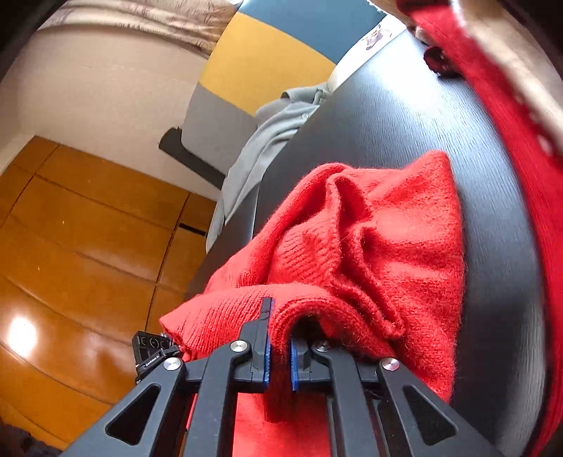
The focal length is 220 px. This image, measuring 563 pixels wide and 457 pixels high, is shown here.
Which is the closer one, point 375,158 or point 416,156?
point 416,156

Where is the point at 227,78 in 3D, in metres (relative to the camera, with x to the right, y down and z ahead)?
(-0.219, -0.673, 0.657)

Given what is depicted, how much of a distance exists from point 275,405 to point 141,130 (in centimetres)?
155.6

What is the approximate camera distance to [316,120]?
0.929 ft

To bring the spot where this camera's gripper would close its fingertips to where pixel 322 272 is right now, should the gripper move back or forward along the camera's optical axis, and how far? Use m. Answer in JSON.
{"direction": "back", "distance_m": 0.035}

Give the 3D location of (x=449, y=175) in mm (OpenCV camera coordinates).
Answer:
(91, -38, 87)

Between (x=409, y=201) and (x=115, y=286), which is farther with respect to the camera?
(x=115, y=286)

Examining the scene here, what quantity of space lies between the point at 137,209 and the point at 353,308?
1.53 meters

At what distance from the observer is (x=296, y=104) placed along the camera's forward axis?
59.8 centimetres

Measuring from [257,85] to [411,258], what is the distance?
2.825 feet

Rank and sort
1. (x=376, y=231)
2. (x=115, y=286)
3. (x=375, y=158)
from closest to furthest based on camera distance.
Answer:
1. (x=376, y=231)
2. (x=375, y=158)
3. (x=115, y=286)

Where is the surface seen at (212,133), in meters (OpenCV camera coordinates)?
(-0.327, -0.534, 0.887)

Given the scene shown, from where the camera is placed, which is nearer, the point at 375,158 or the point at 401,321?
the point at 401,321

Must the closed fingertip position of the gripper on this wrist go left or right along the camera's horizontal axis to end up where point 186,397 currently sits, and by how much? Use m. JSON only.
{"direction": "left", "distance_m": 0.037}

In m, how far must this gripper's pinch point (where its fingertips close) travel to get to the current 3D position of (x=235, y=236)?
0.34

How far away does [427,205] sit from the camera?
94 millimetres

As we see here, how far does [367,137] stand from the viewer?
0.17m

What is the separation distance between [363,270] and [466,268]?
0.188ft

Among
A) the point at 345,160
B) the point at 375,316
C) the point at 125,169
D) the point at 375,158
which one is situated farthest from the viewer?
the point at 125,169

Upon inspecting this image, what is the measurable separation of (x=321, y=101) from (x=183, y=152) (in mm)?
833

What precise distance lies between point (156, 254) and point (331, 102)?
127.0 centimetres

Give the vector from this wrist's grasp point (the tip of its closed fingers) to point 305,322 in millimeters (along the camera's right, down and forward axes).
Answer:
(10, -1, -35)

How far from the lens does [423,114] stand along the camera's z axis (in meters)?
0.11

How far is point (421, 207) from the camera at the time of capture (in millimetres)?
97

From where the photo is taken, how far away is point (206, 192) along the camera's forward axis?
1.54 meters

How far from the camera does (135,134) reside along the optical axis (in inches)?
41.49

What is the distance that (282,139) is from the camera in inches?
24.03
